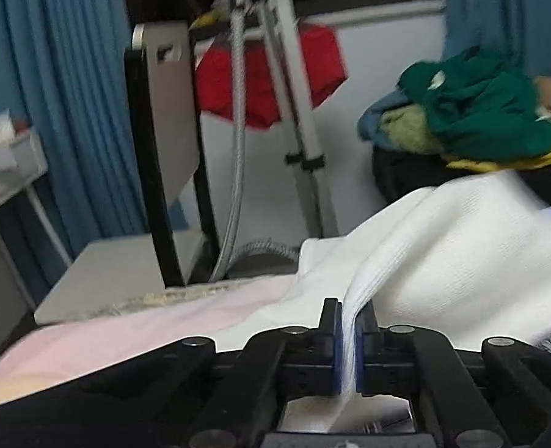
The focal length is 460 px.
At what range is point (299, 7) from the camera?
1401 mm

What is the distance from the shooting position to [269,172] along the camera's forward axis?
1465 mm

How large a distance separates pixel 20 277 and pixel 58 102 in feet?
2.65

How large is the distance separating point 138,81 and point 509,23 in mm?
1134

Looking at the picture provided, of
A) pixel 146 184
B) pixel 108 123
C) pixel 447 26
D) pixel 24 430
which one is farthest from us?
pixel 108 123

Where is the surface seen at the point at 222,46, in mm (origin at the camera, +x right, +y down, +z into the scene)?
(-141, -436, 1079)

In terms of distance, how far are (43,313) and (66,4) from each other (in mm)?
1020

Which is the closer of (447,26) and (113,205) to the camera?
(447,26)

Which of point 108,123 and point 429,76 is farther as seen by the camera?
point 108,123

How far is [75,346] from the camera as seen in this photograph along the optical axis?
0.39 metres

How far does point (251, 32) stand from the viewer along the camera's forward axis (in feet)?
3.31

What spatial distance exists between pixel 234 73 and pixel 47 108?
93.2 centimetres

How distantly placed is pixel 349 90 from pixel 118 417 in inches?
57.88

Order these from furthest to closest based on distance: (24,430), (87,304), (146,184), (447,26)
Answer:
(447,26) → (87,304) → (146,184) → (24,430)

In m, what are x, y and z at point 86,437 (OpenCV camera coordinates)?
(-0.030, 0.033, 0.061)

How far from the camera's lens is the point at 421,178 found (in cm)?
108.8

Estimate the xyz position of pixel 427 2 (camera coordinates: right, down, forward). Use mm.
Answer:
(473, -716, 1299)

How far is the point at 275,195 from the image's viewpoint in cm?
150.4

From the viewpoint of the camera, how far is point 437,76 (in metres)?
1.08

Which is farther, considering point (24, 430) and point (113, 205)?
point (113, 205)

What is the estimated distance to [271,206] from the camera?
5.004 ft

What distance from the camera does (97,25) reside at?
53.98 inches

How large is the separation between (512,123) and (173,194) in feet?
2.54
